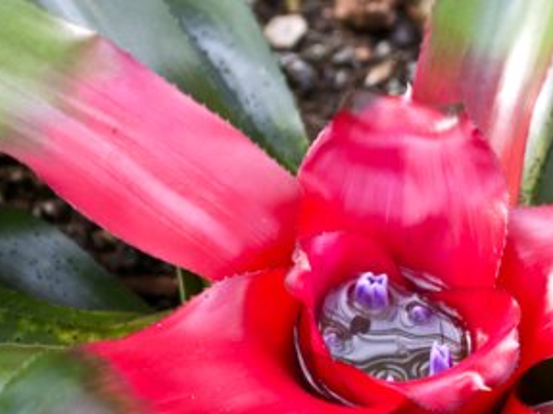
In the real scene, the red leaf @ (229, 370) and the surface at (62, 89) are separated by 111 millimeters, point to point.
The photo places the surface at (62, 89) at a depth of 593 millimeters.
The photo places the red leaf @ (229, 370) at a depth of 550 millimeters.
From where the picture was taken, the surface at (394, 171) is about 592 millimeters away.
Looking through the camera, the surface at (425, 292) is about 604 millimeters away.
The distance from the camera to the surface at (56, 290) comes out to 722 millimeters.
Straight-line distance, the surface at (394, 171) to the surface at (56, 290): 187 millimeters.
